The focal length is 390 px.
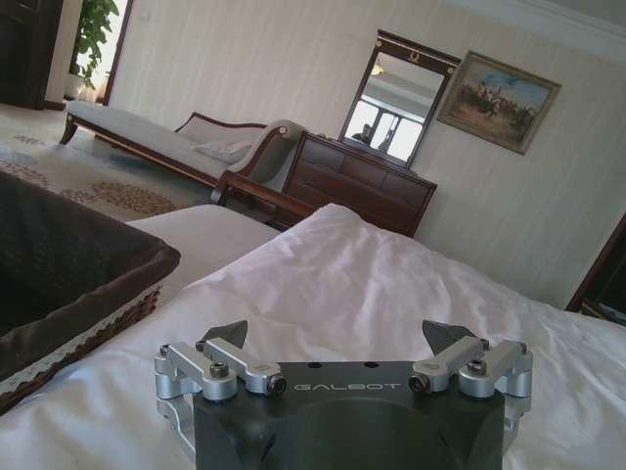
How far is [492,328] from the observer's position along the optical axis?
0.945m

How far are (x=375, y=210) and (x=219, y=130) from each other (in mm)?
1609

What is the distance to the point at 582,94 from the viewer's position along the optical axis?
3115 millimetres

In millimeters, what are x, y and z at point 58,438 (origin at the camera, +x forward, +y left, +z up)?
(263, 176, -136)

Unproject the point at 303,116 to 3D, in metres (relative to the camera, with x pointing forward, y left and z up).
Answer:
(3.545, 0.096, 1.137)

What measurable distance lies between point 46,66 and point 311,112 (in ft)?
8.944

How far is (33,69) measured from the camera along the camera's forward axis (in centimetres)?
376.7

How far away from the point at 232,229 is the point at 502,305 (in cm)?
98.9

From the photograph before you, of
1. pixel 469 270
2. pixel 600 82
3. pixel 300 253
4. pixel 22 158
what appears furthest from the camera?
pixel 600 82

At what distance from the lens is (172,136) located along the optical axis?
3.240 meters

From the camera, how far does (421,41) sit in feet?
10.693

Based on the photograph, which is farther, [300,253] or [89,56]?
[89,56]

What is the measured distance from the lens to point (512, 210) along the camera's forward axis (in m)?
3.381

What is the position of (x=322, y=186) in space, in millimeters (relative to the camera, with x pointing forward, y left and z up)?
(3184, -67, 439)

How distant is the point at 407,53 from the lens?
3.248 m

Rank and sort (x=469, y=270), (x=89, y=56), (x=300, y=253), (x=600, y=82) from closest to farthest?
(x=300, y=253) < (x=469, y=270) < (x=600, y=82) < (x=89, y=56)

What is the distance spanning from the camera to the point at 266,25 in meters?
3.444

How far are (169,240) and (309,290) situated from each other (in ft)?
2.085

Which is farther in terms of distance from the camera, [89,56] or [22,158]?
[89,56]

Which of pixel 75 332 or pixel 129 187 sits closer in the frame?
pixel 75 332

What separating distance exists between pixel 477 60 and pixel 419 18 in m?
0.606

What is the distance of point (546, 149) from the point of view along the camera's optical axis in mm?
3239

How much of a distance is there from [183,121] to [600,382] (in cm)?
374.3
